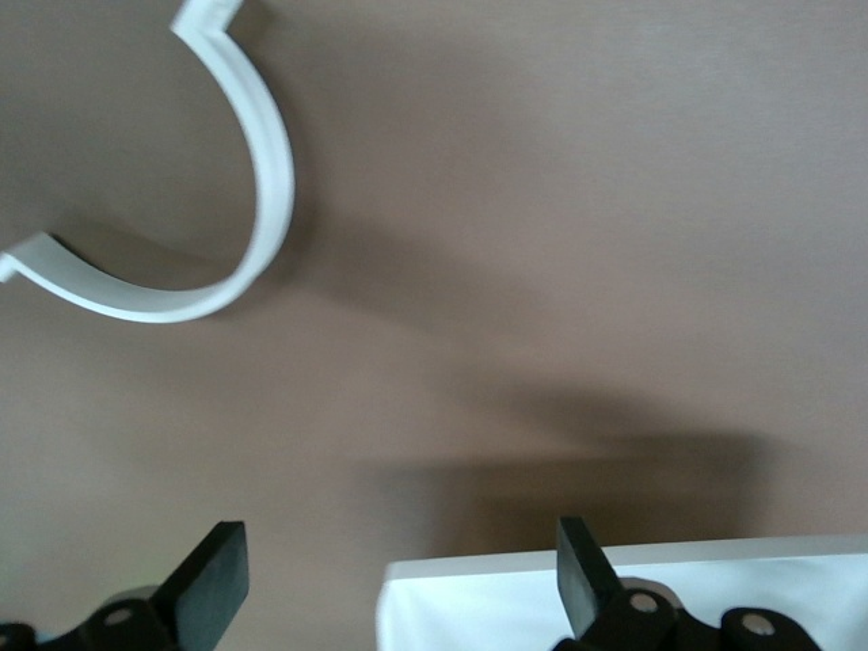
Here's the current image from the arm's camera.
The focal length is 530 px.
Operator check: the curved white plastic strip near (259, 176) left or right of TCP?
left
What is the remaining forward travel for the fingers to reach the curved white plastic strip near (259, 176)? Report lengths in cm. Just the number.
8.1
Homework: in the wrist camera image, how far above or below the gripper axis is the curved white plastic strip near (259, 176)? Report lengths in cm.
12.5 up
